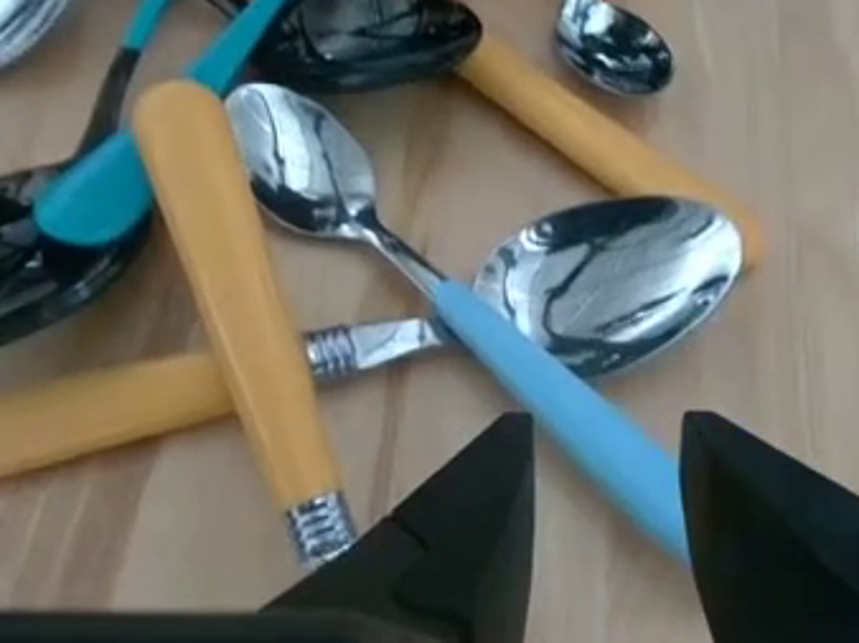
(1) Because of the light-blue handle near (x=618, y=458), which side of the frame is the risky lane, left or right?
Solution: right
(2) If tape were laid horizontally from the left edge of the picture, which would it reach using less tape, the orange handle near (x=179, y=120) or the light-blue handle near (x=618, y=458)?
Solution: the orange handle
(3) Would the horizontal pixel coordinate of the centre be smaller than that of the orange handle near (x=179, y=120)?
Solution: no
